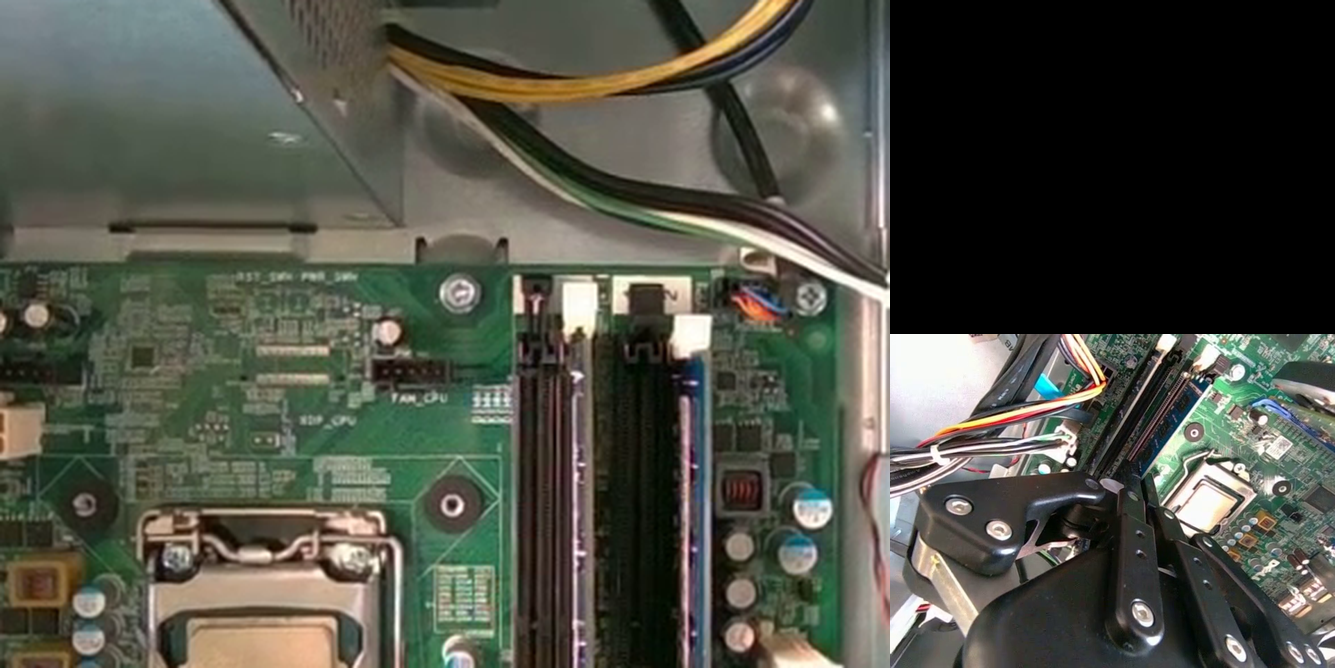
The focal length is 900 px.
- How far is the surface at (x=510, y=73) from me, looking through this camera? In centimeters, please. Roughly is fine. Write numbers in words.
- seventeen centimetres
- i need the depth for the surface at (x=430, y=528)
In centimeters, please. Roughly is fine. Write numbers in words.
- nineteen centimetres
- Hey, which is nearer the camera, the surface at (x=174, y=512) or the surface at (x=706, y=635)?
- the surface at (x=706, y=635)
